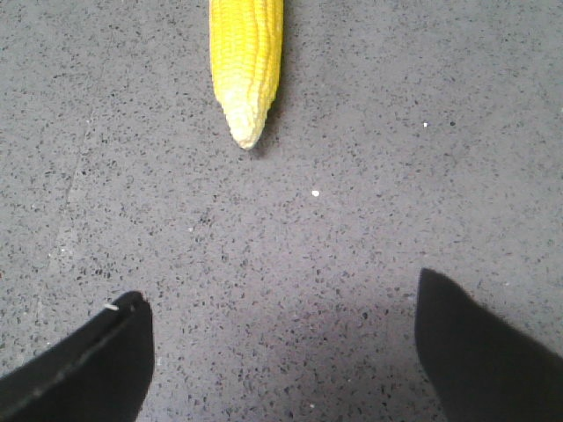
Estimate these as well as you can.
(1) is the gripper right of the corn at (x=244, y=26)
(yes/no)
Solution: yes
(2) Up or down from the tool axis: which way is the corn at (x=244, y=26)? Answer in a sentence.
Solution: To aim directly at the corn at (x=244, y=26), the end effector must shift, in its own frame, up.
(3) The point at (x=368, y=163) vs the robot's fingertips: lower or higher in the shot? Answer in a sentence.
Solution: The point at (x=368, y=163) is higher in the shot.
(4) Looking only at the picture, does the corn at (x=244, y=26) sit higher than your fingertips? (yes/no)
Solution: Yes.
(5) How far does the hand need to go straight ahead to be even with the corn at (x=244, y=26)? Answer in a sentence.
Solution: The remaining forward travel before the fingers are even with the corn at (x=244, y=26) is 0.186 meters.
